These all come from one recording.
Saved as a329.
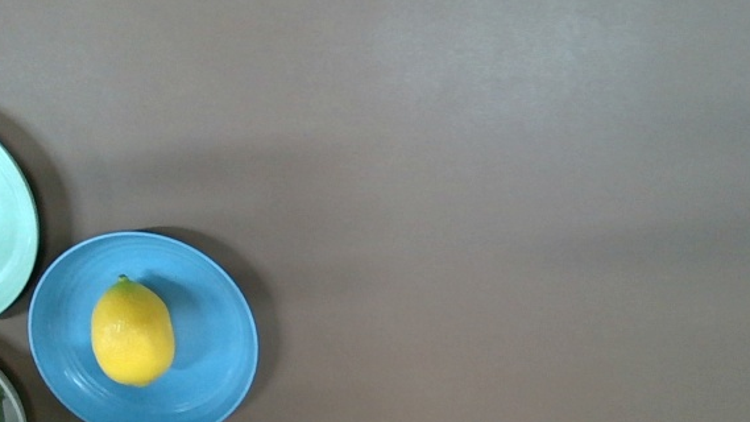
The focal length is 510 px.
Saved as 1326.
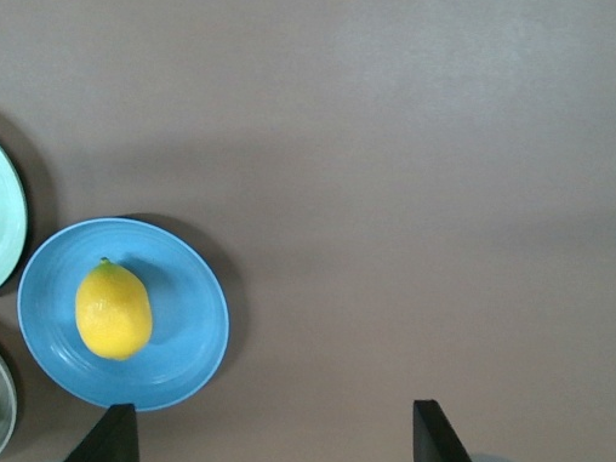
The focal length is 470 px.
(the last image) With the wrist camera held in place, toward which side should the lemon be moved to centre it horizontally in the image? right
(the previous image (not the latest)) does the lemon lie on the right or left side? left
